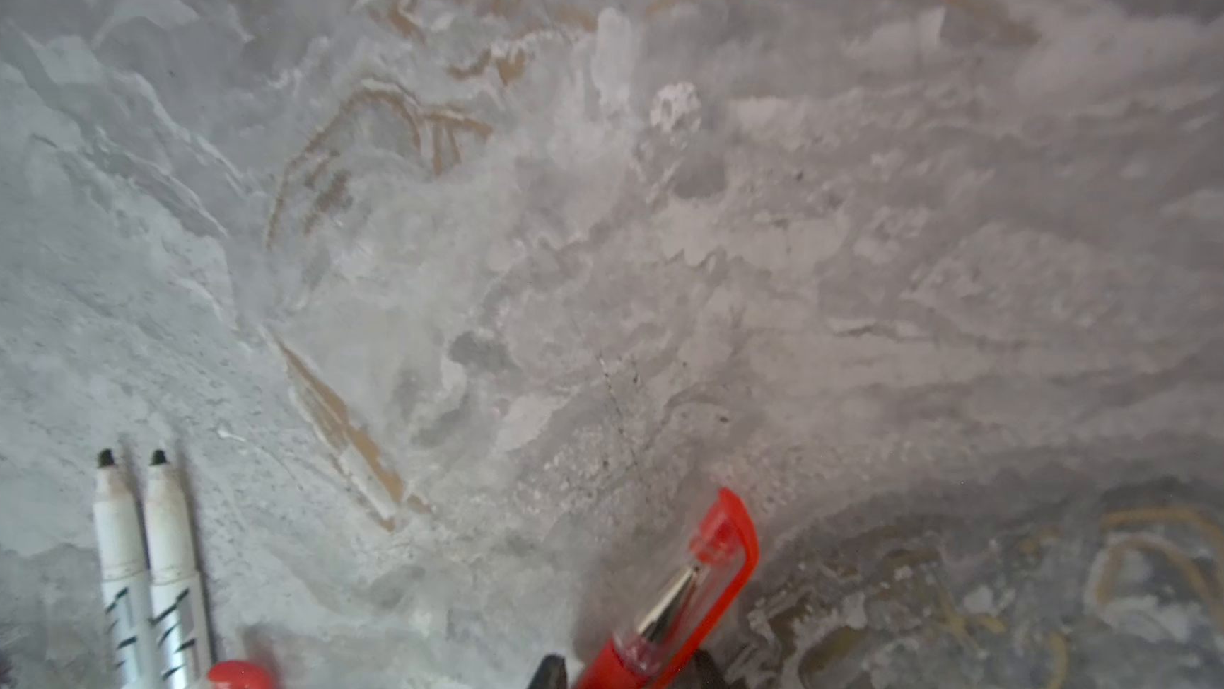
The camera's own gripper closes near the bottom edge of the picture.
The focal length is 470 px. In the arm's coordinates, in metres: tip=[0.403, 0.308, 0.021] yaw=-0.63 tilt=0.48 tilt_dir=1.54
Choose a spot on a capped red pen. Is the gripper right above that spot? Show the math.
Capped red pen: pixel (639, 670)
Where the gripper would land: (633, 681)
Gap right in the picture ~ 0.001 m
Gap up in the picture ~ 0.003 m
Picture right, in the arm's axes = (cos(yaw), sin(yaw)) = (cos(-0.63), sin(-0.63)) = (0.808, -0.589)
Picture up, in the arm's axes = (-sin(yaw), cos(yaw)) = (0.589, 0.808)
Move = gap right * picture right + gap up * picture up = 0.001 * (0.808, -0.589) + 0.003 * (0.589, 0.808) = (0.003, 0.002) m
Target = tip + move = (0.403, 0.308) + (0.003, 0.002) = (0.406, 0.310) m
Distance to move = sqrt(0.003**2 + 0.002**2) = 0.004 m
Lined up (within 0.02 m)? 0.004 < 0.02, so yes
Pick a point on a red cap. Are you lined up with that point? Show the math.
Red cap: pixel (720, 552)
Where the gripper would land: (633, 681)
Gap right in the picture ~ 0.016 m
Gap up in the picture ~ 0.025 m
Picture right, in the arm's axes = (cos(yaw), sin(yaw)) = (cos(-0.63), sin(-0.63)) = (0.808, -0.589)
Picture up, in the arm's axes = (-sin(yaw), cos(yaw)) = (0.589, 0.808)
Move = gap right * picture right + gap up * picture up = 0.016 * (0.808, -0.589) + 0.025 * (0.589, 0.808) = (0.028, 0.011) m
Target = tip + move = (0.403, 0.308) + (0.028, 0.011) = (0.431, 0.319) m
Distance to move = sqrt(0.028**2 + 0.011**2) = 0.030 m
Lined up (within 0.02 m)? 0.030 >= 0.02, so no
